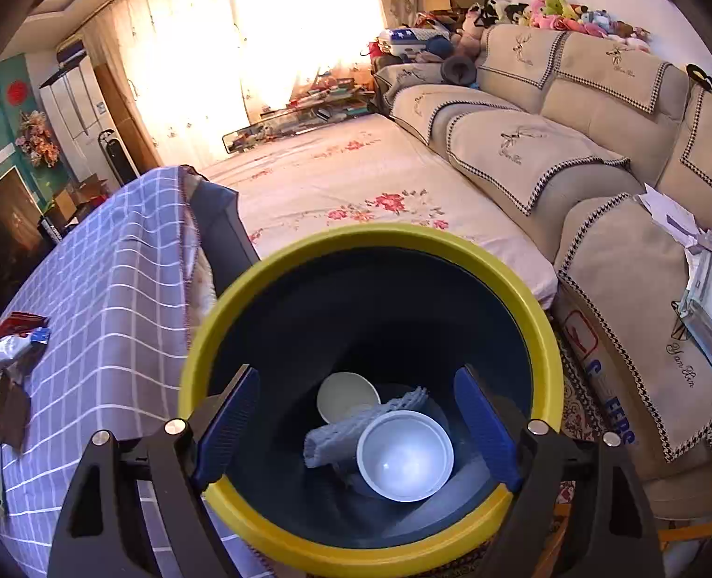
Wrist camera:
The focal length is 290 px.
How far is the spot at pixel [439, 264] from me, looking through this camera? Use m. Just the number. 0.205
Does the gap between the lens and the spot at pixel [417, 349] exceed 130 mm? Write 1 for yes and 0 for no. 1
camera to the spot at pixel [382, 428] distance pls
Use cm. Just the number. 26.3
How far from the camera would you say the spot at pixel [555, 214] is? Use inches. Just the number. 25.0
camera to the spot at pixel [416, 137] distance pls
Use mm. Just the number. 1461
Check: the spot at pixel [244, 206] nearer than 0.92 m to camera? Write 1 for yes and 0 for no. 0
